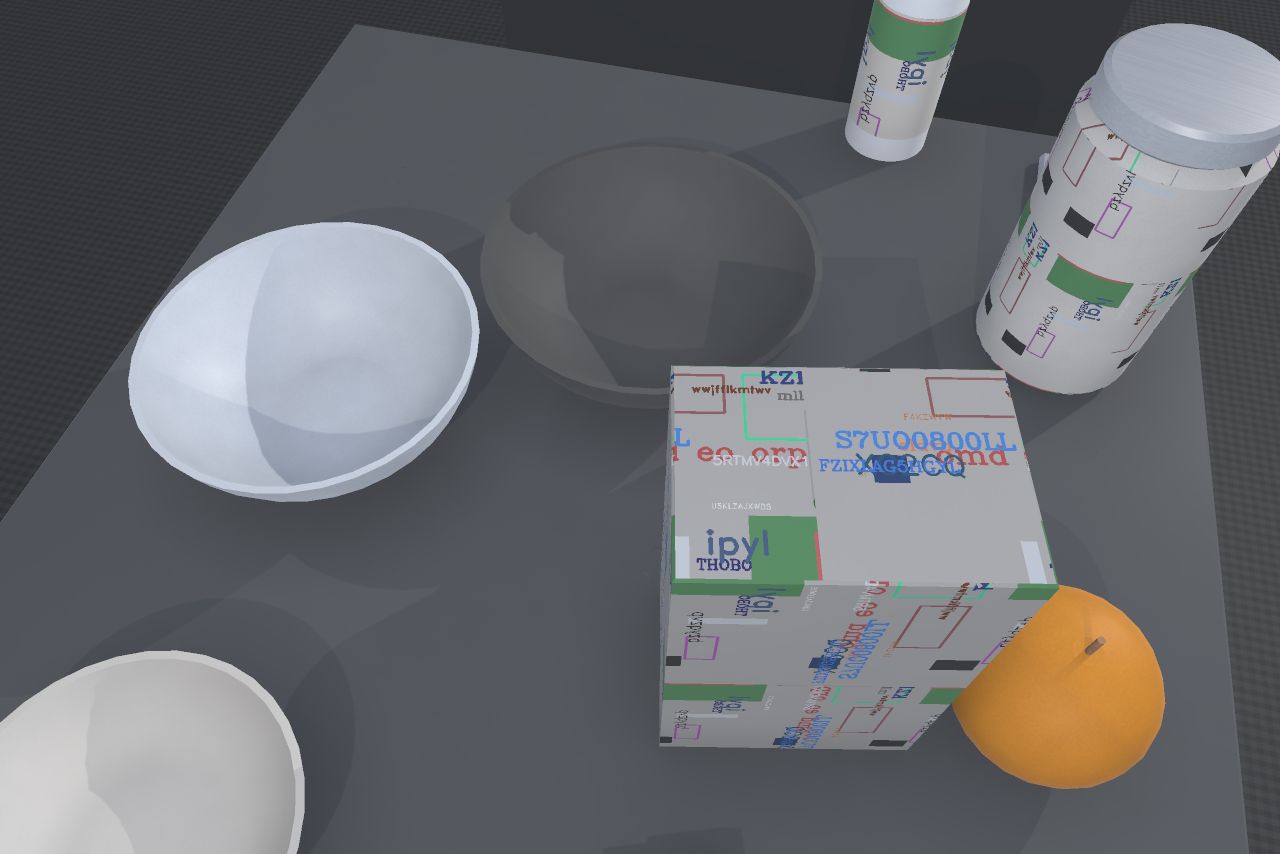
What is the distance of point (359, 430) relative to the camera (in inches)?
16.32

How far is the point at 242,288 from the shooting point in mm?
422

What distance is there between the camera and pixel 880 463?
9.29 inches

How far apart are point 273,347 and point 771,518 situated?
29.5 centimetres

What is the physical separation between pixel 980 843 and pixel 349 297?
1.147 feet

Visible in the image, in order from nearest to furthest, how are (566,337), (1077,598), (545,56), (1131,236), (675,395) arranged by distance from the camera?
(675,395) → (1077,598) → (1131,236) → (566,337) → (545,56)

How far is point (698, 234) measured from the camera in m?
0.465

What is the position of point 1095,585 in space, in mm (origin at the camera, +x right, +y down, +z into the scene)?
(186, 65, 379)

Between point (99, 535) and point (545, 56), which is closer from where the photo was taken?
point (99, 535)

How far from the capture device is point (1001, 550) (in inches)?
8.76

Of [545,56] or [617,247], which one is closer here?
[617,247]

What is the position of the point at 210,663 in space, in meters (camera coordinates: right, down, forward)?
(-0.153, 0.084, 0.330)

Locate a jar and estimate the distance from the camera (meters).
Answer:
(1131,203), 0.335 meters

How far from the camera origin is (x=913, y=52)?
0.462m

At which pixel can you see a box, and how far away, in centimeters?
(839, 552), 22.2 centimeters

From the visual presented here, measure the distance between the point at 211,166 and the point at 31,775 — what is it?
1592 millimetres

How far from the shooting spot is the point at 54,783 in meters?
0.327

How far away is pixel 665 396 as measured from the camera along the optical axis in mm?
371

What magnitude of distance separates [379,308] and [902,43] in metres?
0.288
